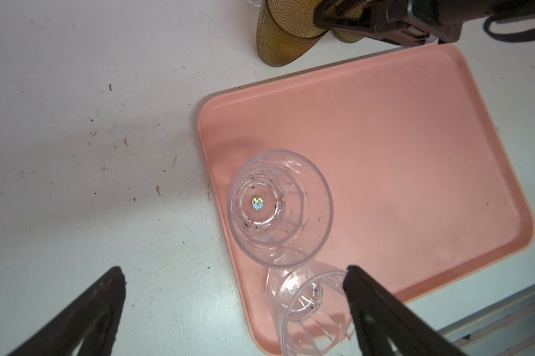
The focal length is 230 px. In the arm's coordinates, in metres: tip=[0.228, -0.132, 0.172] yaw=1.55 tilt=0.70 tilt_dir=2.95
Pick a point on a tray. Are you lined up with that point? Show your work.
Tray: pixel (386, 118)
Spot straight below the gripper: (214, 234)
Gap right in the picture ≈ 0.220 m
Gap up in the picture ≈ 0.131 m
Picture right, in the arm's axes = (cos(yaw), sin(yaw)) = (cos(1.55), sin(1.55)) = (0.021, 1.000)
Picture up, in the arm's axes = (-sin(yaw), cos(yaw)) = (-1.000, 0.021)
Move = gap right × picture right + gap up × picture up = 0.220 × (0.021, 1.000) + 0.131 × (-1.000, 0.021) = (-0.126, 0.223) m
Goal = tip + move = (0.228, -0.132) + (-0.126, 0.223) = (0.102, 0.091) m
Length of the move = √((-0.126)² + 0.223²) = 0.256 m
Lined up (within 0.02 m)? 0.256 ≥ 0.02, so no
